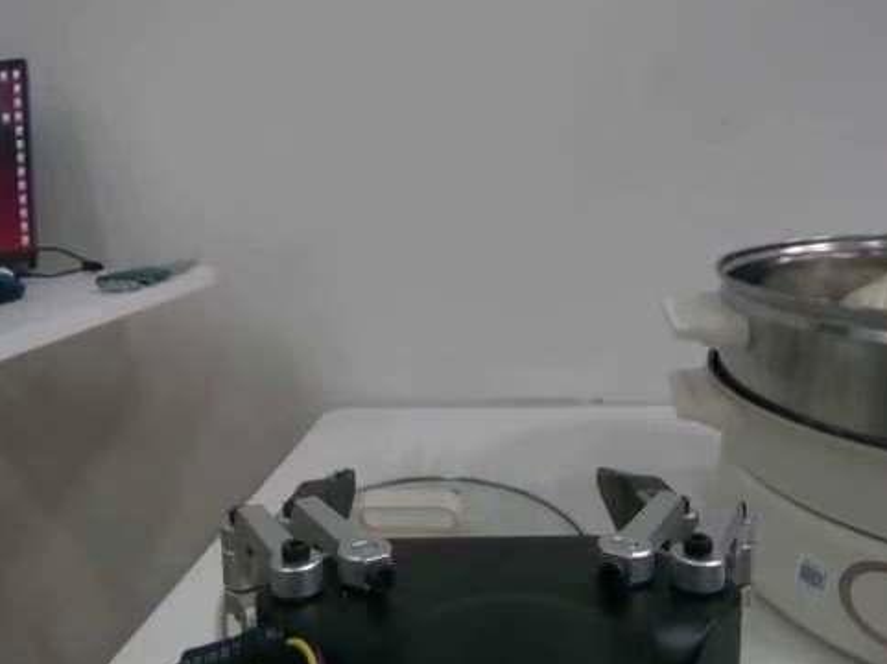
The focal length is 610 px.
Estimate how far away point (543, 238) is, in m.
0.715
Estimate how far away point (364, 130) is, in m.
0.712
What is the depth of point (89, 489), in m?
0.928
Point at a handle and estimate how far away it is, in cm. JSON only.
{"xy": [705, 321], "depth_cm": 38.8}
